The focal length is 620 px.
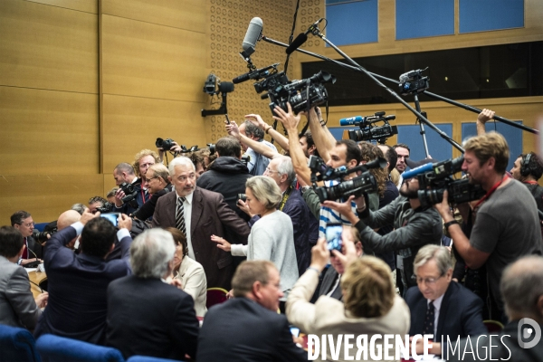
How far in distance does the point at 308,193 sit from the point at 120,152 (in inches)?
189

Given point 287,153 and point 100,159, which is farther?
point 100,159

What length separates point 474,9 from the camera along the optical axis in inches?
344

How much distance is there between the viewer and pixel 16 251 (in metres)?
3.45

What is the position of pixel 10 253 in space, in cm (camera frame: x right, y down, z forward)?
(-144, 40, 342)

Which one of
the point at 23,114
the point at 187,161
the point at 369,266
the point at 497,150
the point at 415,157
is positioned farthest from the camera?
the point at 415,157

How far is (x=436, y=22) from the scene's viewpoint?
904cm

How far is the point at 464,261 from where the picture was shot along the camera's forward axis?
9.75 feet

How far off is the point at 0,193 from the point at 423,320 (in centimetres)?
538

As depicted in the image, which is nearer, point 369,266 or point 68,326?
point 369,266

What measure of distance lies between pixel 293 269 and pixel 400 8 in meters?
6.70

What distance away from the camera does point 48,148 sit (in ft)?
23.6

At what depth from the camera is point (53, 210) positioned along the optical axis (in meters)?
7.25

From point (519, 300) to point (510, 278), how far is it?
81 millimetres

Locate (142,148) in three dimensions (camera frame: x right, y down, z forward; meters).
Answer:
(-1.67, -0.42, 8.05)

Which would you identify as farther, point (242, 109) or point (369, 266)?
point (242, 109)

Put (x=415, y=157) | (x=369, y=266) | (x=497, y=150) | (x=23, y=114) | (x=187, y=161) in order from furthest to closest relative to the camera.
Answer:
(x=415, y=157) > (x=23, y=114) > (x=187, y=161) > (x=497, y=150) > (x=369, y=266)

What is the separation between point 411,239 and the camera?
3.05 meters

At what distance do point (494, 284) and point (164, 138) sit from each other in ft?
20.2

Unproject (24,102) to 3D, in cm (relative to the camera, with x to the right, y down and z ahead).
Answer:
(-277, -88, 699)

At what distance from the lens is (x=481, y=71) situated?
8.77 meters

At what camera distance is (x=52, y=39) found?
23.5 ft

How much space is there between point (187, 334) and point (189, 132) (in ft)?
20.8
